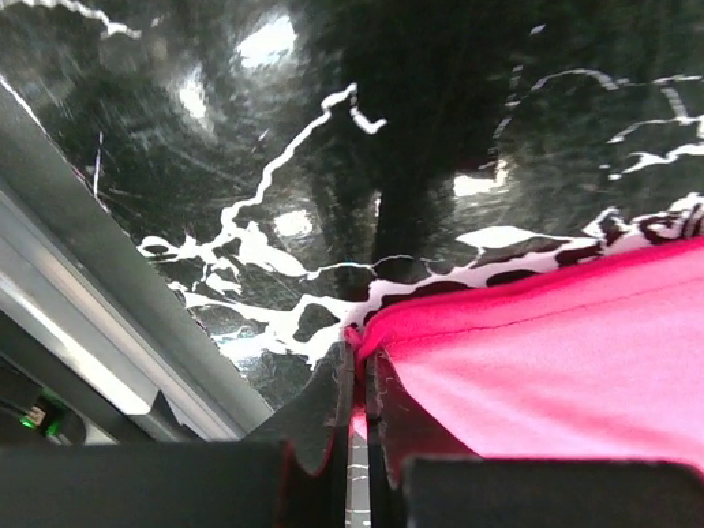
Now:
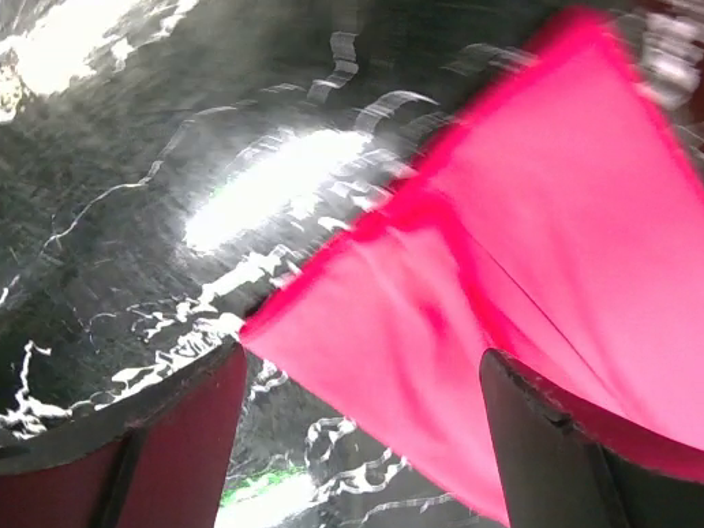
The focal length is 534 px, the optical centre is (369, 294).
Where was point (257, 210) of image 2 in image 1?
out of view
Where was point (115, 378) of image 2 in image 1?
[467, 238]
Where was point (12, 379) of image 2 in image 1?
[241, 171]
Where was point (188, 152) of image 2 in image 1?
out of view
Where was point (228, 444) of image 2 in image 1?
on the gripper
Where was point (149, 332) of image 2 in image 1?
[641, 158]
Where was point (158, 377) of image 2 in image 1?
[556, 262]
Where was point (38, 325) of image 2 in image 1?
[407, 45]
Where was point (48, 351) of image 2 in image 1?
[375, 127]
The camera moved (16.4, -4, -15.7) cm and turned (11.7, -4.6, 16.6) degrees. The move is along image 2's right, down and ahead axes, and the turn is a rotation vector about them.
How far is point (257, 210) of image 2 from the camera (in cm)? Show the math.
Same point in image 1: out of view, so can't triangulate
Depth by eye ≈ 23.0 cm
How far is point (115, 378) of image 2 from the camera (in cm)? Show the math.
Same point in image 1: (467, 238)
Lens distortion: small
Corrected for the turn = (467, 238) rotated by (-11.7, 4.6, -16.6) degrees = (506, 314)
Shift in x = 506 - 115 = 391 px
Pixels from centre = 506 - 369 = 137 px
Depth = (focal length * move right - pixels from centre * move ahead) / shift = (534 * 16.4 - 137 * (-15.7)) / 391 = (8757.6 - (-2150.9)) / 391 = 10908.5 / 391 = 27.9 cm
